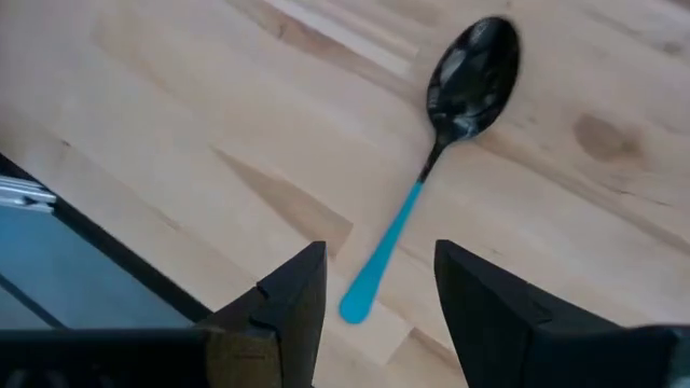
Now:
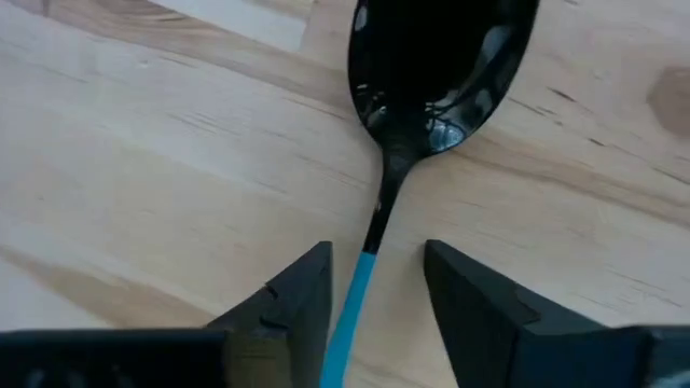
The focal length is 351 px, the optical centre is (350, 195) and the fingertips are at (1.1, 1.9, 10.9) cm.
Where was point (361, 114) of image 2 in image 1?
[429, 113]
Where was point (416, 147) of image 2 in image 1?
[453, 134]
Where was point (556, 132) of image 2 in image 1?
[525, 137]
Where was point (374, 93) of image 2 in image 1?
[438, 104]
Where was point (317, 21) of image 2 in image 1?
[417, 64]
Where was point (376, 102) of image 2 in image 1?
[438, 109]
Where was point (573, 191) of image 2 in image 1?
[530, 169]
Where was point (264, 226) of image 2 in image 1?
[367, 163]
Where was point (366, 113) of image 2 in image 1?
[432, 113]
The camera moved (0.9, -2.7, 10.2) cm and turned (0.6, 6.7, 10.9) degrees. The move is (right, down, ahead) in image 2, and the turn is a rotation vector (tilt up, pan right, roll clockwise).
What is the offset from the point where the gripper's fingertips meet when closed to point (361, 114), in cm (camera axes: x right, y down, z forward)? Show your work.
Same point in image 1: (429, 113)
Lens distortion: small, but the parallax is too slight for a reliable depth
Estimated depth ≈ 9.3 cm
Right of the camera = (x - centre x) · depth / focal length = (361 - 350) · 9.3 / 351 = 0.3 cm
Down from the camera = (y - centre y) · depth / focal length = (114 - 195) · 9.3 / 351 = -2.1 cm
Offset = (right, down, depth) - fingertips = (0.3, -2.1, 9.3) - (1.1, 1.9, 10.9) = (-0.8, -4.0, -1.6) cm
Is that point where the fingertips would close? no
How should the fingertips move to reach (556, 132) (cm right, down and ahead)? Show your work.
Same point in image 1: (525, 137)
Lens distortion: small
Corrected for the turn = (525, 137) rotated by (-0.6, -6.7, -10.9) degrees = (463, 117)
Disparity in x = 463 - 556 = -93 px
Pixels from centre = 463 - 350 = 113 px
Depth = (focal length · move right - pixels from centre · move ahead) / disparity = (351 · 0.9 - 113 · 10.2) / (-93) = (315.9 - 1152.6) / (-93) = -836.7 / (-93) = 9.0 cm
Right of the camera = (x - centre x) · depth / focal length = (556 - 350) · 9.0 / 351 = 5.3 cm
Down from the camera = (y - centre y) · depth / focal length = (132 - 195) · 9.0 / 351 = -1.6 cm
Offset = (right, down, depth) - fingertips = (5.3, -1.6, 9.0) - (1.1, 1.9, 10.9) = (4.2, -3.5, -1.9) cm
Is that point where the fingertips would close? no
